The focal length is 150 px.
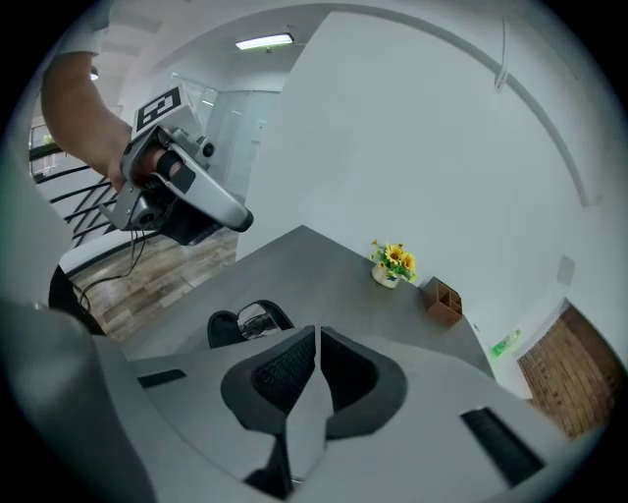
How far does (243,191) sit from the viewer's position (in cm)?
292.2

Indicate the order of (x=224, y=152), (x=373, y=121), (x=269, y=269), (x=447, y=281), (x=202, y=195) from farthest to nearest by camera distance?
(x=224, y=152), (x=447, y=281), (x=373, y=121), (x=269, y=269), (x=202, y=195)

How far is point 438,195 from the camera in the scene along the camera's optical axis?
21.40 inches

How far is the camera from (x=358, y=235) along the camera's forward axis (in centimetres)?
73.7

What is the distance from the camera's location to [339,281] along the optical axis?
1.674ft

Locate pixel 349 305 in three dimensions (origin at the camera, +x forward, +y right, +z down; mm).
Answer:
(433, 101, 157)

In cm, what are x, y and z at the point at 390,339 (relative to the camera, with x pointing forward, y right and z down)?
(37.0, 21.2, 24.9)

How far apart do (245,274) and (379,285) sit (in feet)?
1.681

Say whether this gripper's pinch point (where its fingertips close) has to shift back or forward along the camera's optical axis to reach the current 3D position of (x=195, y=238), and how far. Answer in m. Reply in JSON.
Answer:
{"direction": "forward", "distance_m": 0.040}

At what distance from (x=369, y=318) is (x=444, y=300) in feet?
1.686

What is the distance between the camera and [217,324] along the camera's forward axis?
21.1 cm

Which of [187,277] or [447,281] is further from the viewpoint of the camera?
[187,277]

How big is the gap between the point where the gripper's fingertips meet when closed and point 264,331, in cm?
18.1

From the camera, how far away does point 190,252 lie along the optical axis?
122.6 cm

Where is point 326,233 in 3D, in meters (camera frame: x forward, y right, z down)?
(0.788, 0.051, -0.107)

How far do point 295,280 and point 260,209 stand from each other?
24.27 inches

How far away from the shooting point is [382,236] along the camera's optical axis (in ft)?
2.298

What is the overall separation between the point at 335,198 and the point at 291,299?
53.5 centimetres

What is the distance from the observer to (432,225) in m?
0.600

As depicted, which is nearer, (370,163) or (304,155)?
(370,163)

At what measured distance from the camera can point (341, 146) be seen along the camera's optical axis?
59.9 centimetres

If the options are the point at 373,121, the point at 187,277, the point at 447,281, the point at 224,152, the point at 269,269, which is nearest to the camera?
the point at 269,269

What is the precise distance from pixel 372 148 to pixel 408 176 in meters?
0.204

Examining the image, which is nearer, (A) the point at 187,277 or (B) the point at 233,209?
(B) the point at 233,209

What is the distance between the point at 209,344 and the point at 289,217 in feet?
2.363

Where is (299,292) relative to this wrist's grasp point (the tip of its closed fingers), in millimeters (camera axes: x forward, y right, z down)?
(294, -40, 54)

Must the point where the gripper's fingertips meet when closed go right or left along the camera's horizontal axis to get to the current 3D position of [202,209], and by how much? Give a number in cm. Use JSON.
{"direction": "left", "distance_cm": 8.9}
